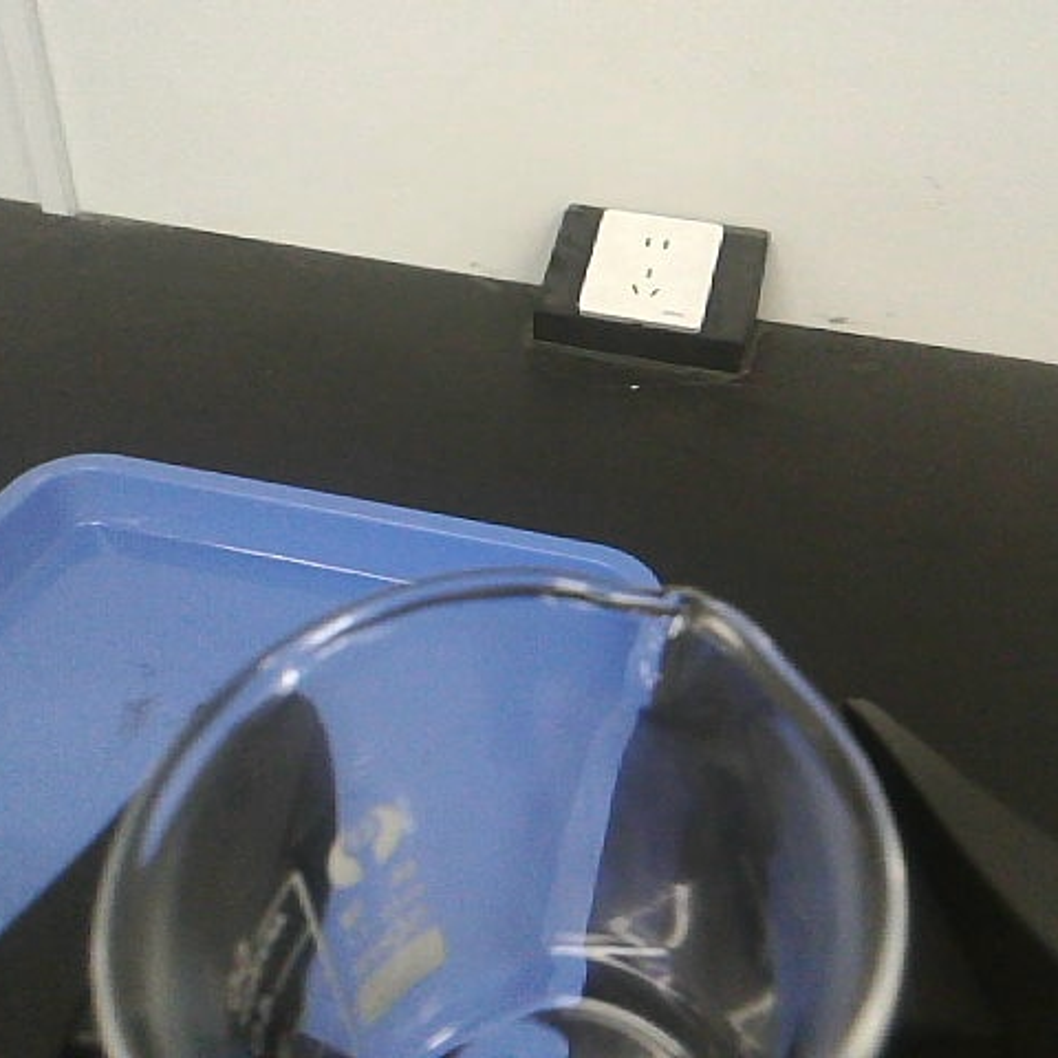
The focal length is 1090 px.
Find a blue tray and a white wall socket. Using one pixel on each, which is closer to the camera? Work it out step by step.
Blue tray: at (20, 677), depth ≈ 47.7 cm
White wall socket: at (653, 263), depth ≈ 75.3 cm
Compare the depths: 47.7 < 75.3
Answer: blue tray
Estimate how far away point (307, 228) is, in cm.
86.6
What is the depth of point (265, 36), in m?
0.794
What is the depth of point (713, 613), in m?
0.111
